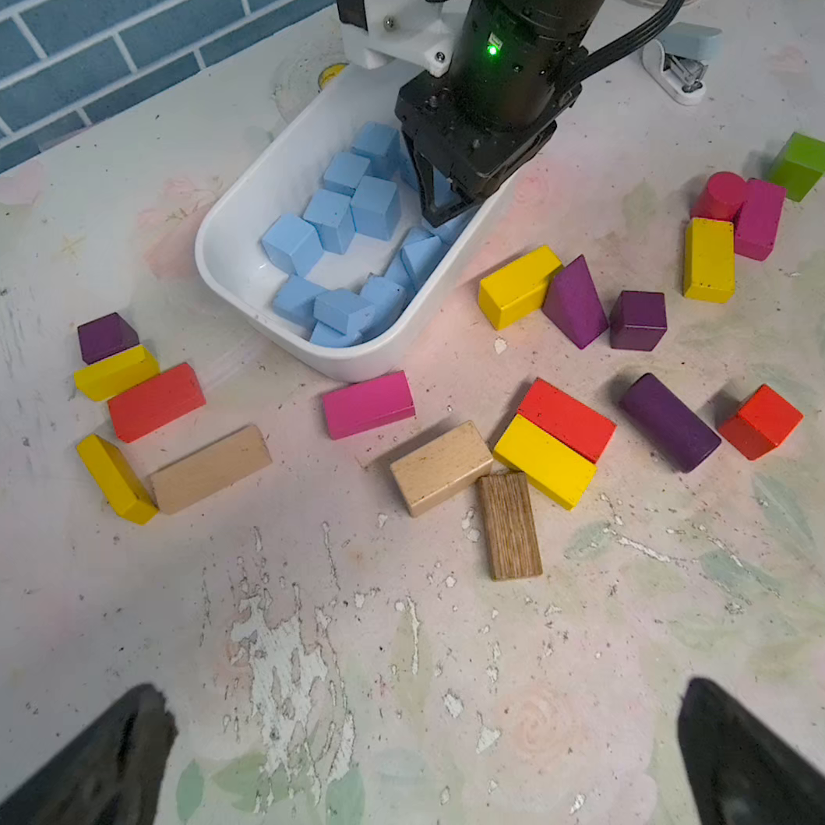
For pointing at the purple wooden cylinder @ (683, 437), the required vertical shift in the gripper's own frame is down.
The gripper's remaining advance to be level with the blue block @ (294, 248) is 12.9 in.
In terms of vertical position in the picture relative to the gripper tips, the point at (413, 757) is further down.
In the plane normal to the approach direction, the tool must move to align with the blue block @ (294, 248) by 3.7 in left and 0.0 in up.
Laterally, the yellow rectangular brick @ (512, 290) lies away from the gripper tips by 2.5 in right.
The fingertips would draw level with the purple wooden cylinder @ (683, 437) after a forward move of 8.4 in.
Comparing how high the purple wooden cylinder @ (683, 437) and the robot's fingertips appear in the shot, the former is higher.
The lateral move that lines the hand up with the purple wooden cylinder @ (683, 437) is 6.4 in right.
